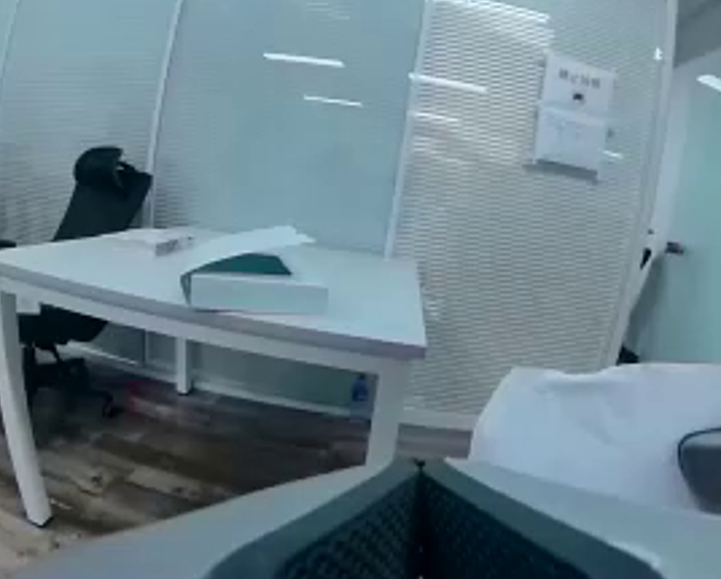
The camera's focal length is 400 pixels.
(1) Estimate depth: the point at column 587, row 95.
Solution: 144.3 cm
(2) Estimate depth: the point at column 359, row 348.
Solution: 68.8 cm
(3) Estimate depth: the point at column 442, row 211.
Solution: 160.0 cm
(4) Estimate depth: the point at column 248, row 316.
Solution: 69.5 cm
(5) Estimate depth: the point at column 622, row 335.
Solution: 164.6 cm
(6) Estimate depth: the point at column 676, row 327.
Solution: 216.7 cm
